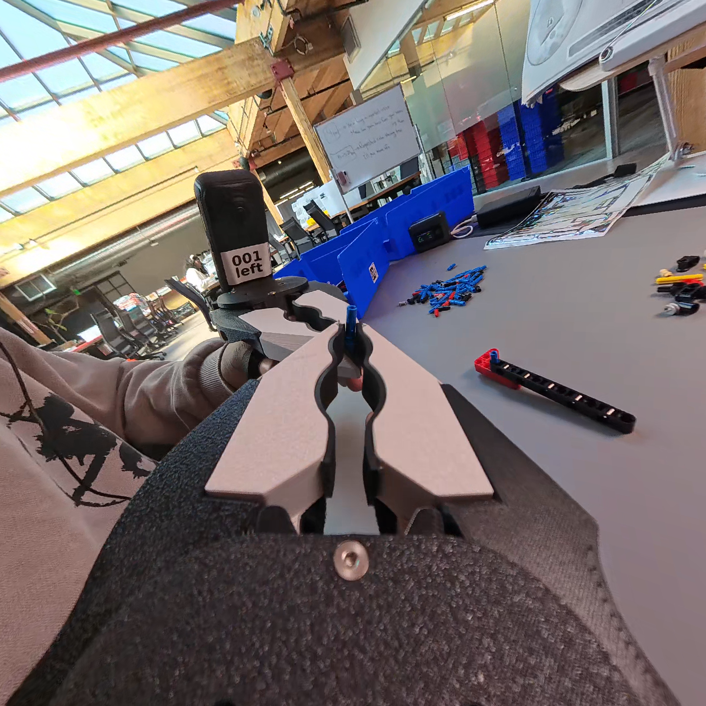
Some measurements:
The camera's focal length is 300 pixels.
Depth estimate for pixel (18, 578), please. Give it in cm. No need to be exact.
roughly 13 cm
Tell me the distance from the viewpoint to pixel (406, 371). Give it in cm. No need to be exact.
roughly 10 cm
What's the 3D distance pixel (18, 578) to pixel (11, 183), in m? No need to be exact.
roughly 5.59 m
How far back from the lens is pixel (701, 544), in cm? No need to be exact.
roughly 11 cm
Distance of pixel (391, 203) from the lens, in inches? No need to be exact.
roughly 33 in
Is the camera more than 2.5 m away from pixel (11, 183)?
yes
